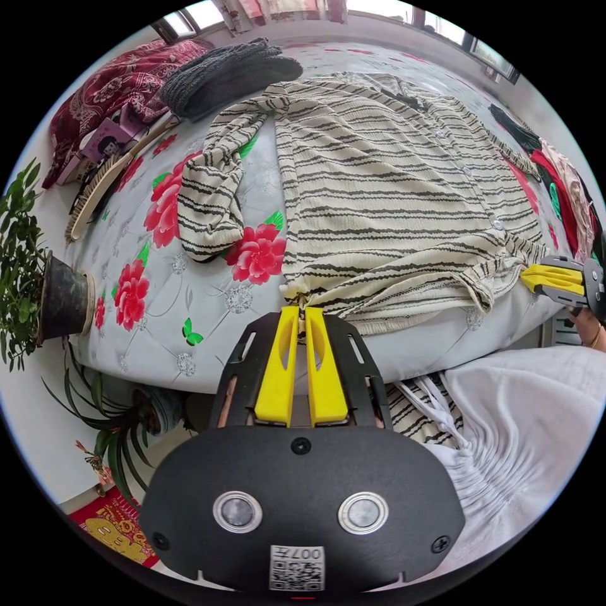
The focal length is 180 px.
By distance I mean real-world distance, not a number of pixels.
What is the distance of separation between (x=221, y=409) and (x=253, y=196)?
0.268 metres

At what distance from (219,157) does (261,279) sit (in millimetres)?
228

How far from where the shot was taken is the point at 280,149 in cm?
22.3

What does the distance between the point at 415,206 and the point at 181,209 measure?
35.0 cm

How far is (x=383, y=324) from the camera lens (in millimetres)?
195

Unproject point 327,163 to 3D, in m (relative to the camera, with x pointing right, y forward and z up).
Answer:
(0.034, 0.213, 0.216)

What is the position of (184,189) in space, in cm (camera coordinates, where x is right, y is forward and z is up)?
(-19.1, 20.5, 18.8)

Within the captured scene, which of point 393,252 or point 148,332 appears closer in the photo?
point 393,252

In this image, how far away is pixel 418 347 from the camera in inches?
7.45

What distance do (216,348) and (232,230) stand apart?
0.499ft

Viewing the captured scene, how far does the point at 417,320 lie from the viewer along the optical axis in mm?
187

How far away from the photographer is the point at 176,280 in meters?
0.233

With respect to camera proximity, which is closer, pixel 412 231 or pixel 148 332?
pixel 412 231

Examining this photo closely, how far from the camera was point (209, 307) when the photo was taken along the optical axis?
0.219m

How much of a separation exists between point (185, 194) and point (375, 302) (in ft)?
1.067

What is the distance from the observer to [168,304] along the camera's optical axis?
0.231m

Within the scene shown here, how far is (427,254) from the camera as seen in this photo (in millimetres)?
175

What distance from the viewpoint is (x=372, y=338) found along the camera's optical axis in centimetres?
20.0

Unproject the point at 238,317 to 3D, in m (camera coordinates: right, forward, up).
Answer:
(-0.083, 0.211, -0.011)

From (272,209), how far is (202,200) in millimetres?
111

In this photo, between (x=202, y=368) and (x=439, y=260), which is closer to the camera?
(x=439, y=260)
